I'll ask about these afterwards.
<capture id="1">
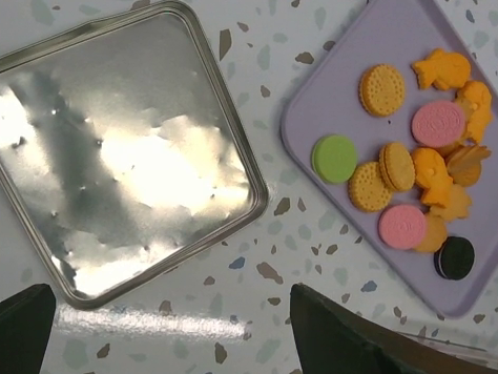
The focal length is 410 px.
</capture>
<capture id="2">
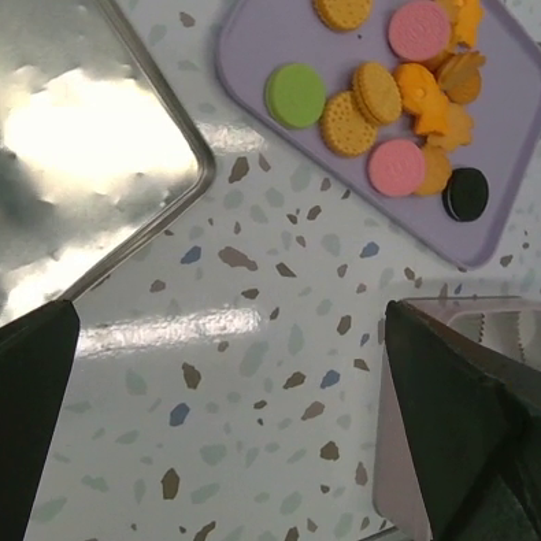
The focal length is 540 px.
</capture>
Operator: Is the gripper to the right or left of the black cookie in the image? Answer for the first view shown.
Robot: Left
